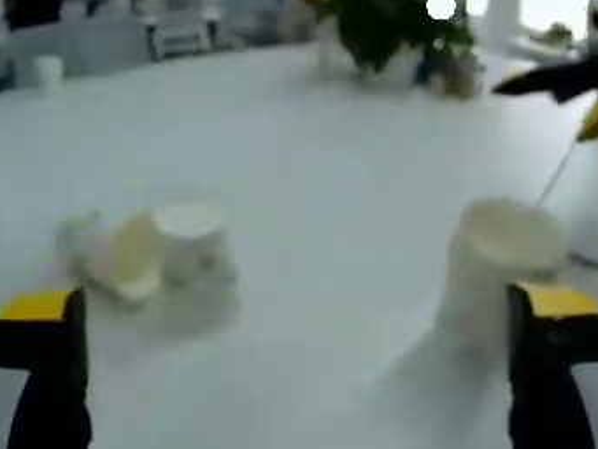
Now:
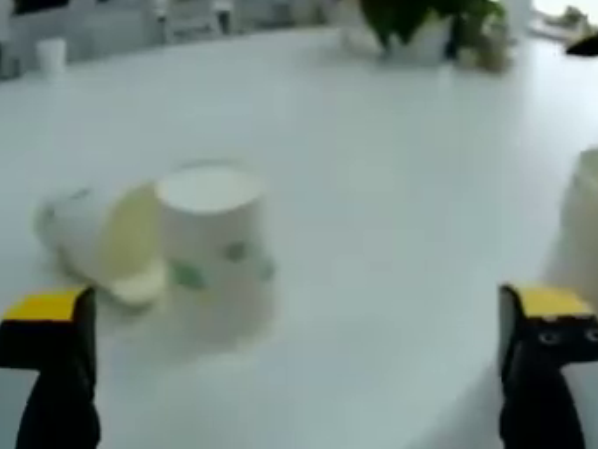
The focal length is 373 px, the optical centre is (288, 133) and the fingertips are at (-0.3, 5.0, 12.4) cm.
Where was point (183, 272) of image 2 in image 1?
[172, 279]
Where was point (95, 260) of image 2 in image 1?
[105, 269]
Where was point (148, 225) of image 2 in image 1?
[145, 242]
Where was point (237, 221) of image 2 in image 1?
[211, 247]
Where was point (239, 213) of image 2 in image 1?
[213, 241]
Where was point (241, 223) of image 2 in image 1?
[211, 244]
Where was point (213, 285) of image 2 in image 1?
[194, 288]
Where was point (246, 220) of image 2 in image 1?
[215, 242]
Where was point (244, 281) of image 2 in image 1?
[217, 286]
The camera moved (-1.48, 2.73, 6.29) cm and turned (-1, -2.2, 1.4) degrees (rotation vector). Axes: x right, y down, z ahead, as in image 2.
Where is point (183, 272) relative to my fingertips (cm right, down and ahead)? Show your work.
Same point in image 1: (172, 279)
Lens distortion: too large to triangulate
Estimated depth ≈ 16.6 cm
Right of the camera ≈ -5.1 cm
Down from the camera ≈ 6.7 cm
From the fingertips = (right, down, depth) − fingertips = (-5.1, 6.7, 16.6) − (-0.3, 5.0, 12.4) = (-4.8, 1.7, 4.2) cm
Between the fingers? no
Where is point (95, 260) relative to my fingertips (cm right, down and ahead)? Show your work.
Same point in image 1: (105, 269)
Lens distortion: too large to triangulate
Estimated depth ≈ 17.7 cm
Right of the camera ≈ -10.6 cm
Down from the camera ≈ 7.0 cm
From the fingertips = (right, down, depth) − fingertips = (-10.6, 7.0, 17.7) − (-0.3, 5.0, 12.4) = (-10.3, 2.0, 5.3) cm
Between the fingers? no
